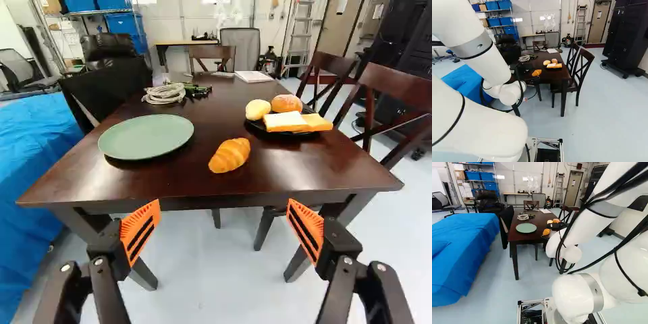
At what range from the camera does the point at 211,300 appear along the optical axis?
0.731 meters

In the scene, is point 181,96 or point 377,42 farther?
point 377,42

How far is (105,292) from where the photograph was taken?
8.7 cm

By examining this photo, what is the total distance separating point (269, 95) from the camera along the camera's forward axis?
77.3 cm

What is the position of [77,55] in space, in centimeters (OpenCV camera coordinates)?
(-259.2, -202.3, 277.2)

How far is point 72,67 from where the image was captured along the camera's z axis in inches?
109.62

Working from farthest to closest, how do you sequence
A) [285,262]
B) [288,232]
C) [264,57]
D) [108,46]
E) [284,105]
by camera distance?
[264,57], [108,46], [288,232], [285,262], [284,105]

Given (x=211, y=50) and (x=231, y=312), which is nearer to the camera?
(x=231, y=312)

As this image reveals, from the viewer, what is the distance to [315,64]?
0.962 meters

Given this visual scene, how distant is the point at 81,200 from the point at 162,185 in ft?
0.475

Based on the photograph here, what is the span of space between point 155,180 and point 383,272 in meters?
0.341

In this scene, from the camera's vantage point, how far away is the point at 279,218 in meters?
1.052

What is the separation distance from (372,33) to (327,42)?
1025 millimetres

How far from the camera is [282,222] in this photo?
103.1 cm

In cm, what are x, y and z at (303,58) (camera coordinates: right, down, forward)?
(200.4, -276.0, 397.1)

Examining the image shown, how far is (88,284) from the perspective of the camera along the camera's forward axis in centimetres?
10.3

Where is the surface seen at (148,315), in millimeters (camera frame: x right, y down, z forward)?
(-320, 633, 684)

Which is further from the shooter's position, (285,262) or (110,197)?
(285,262)

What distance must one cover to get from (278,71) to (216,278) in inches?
180.54

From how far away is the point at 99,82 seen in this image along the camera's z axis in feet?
2.038

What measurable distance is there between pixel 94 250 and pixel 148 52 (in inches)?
168.31

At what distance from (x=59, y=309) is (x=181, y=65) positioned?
4.412m

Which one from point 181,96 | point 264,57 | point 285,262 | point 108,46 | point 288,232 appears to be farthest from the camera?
point 264,57
